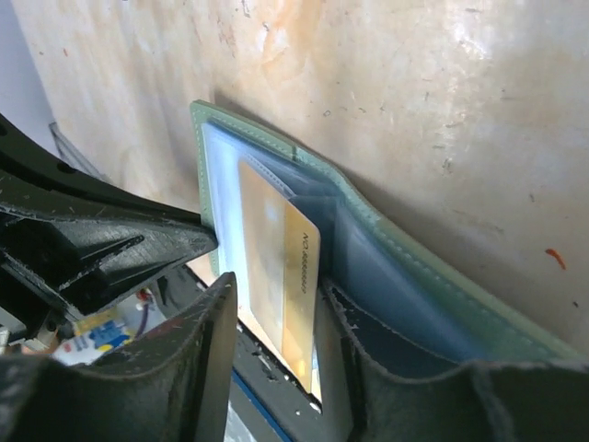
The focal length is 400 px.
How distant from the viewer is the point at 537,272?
3.39 inches

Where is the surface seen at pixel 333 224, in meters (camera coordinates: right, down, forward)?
(0.012, 0.001, 0.123)

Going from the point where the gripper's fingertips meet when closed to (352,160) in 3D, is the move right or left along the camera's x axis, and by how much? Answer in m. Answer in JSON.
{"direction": "right", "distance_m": 0.024}

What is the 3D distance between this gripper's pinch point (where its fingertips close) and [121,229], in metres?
0.085

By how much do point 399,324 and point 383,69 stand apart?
6.6cm

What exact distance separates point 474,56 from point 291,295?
97 millimetres

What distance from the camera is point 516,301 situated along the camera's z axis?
0.304ft

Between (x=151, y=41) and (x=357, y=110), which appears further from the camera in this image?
(x=151, y=41)

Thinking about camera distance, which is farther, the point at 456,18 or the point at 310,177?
the point at 310,177

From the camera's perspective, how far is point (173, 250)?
19.7 centimetres

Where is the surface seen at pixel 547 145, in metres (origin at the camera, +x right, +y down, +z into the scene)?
(0.048, -0.014, 0.075)

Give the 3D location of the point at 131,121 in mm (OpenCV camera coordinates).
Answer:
(-114, -70, 275)

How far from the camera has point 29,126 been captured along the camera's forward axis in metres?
0.589

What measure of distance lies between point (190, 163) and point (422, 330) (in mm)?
161

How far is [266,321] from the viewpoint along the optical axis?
180mm

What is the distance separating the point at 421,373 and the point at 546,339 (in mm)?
38

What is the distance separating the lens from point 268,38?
0.417 ft

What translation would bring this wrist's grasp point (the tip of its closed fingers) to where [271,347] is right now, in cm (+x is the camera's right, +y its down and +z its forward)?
(-0.6, 5.1, 7.9)

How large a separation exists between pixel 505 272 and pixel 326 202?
0.052 m

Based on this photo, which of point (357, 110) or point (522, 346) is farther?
point (357, 110)

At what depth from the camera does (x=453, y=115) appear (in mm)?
88

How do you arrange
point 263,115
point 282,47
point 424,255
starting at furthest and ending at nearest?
point 263,115 > point 282,47 > point 424,255

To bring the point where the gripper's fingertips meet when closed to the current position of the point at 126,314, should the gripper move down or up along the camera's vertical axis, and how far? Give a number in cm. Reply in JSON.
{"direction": "down", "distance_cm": 14.2}

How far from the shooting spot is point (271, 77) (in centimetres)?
13.4

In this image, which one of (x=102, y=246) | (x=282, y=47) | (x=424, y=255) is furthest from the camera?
(x=102, y=246)

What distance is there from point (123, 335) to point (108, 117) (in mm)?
531

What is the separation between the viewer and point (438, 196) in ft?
0.324
